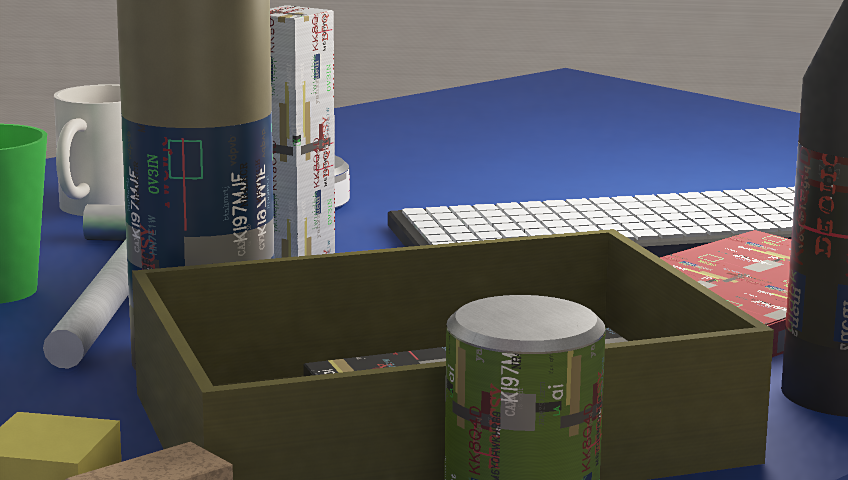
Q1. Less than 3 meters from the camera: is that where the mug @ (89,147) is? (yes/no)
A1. yes

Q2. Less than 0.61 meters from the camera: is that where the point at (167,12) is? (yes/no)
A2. no

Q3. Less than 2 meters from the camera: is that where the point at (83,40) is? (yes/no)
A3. no

